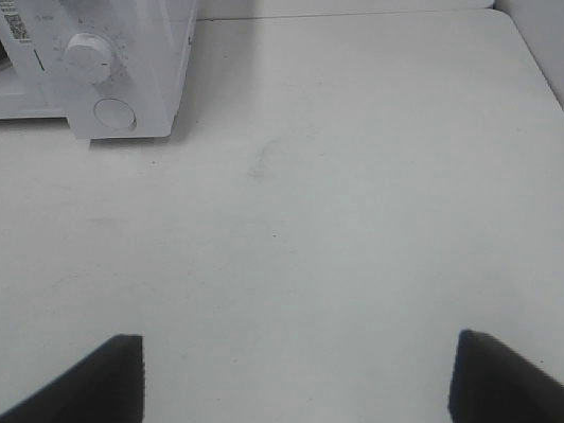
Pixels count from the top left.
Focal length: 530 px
Query: What's the horizontal offset of the round button at column 89, row 57 from the tool tip in this view? Roughly is fine.
Result: Left: 16 centimetres.
Query: Vertically, in the gripper's view, how far is the round button at column 89, row 57 from the jaws' center line? Roughly is fine.
Result: Up: 5 centimetres.
Query: How far must the jaws travel forward to reach the level of the round button at column 89, row 57? Roughly is fine.
Result: About 36 centimetres.
